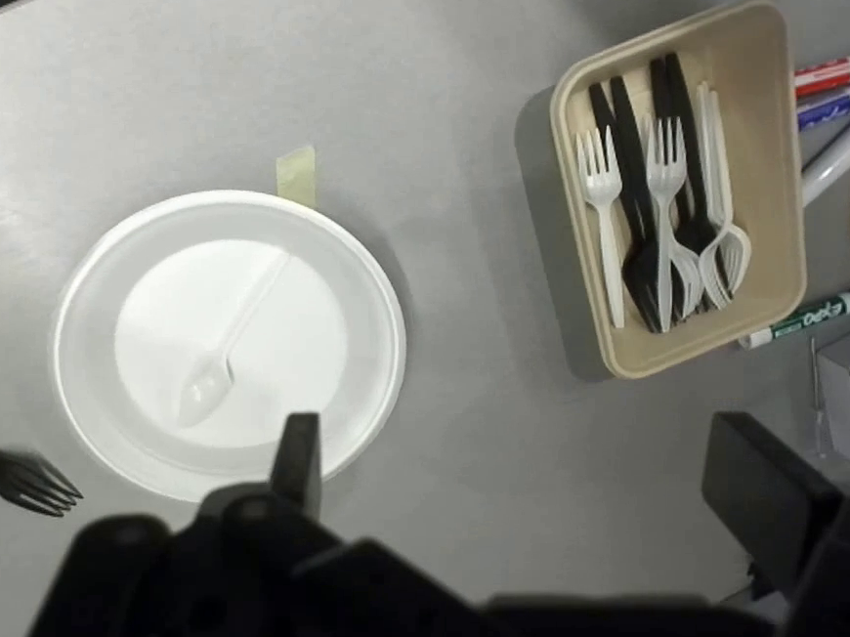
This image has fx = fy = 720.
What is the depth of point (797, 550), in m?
0.127
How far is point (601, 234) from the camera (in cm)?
48.7
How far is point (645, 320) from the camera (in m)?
0.512
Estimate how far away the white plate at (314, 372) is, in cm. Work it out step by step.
Real size ≈ 22.3 cm
Opposite edges: (53, 373), (400, 309)
Apparent size = √((400 − 53)² + (373 − 309)²) = 353 px
Distance from the camera = focal length × real size ÷ apparent size = 720 × 22.3 ÷ 353 = 45.5 cm
